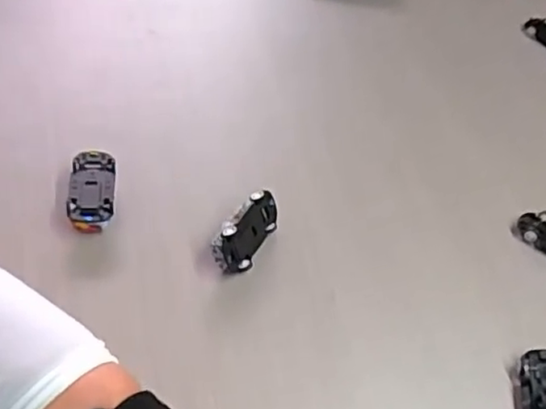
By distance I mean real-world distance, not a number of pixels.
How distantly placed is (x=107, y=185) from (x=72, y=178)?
2.7 cm

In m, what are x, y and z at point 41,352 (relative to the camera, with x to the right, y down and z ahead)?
(-0.107, 0.068, 0.285)

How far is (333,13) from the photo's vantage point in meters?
0.66

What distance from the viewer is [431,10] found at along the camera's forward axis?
65.4 cm

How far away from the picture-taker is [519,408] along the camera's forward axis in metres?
0.37

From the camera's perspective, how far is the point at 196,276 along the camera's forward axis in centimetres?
40.9

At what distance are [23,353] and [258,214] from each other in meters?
0.19

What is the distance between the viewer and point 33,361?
0.28 metres

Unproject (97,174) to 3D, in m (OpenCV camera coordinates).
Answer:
(-0.122, -0.020, 0.440)

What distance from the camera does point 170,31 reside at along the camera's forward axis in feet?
1.98

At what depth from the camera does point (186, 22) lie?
60.3 cm

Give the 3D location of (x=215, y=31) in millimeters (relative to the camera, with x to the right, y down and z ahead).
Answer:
(-54, -157, 599)

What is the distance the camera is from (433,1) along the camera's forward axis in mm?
664

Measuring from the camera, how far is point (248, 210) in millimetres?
423
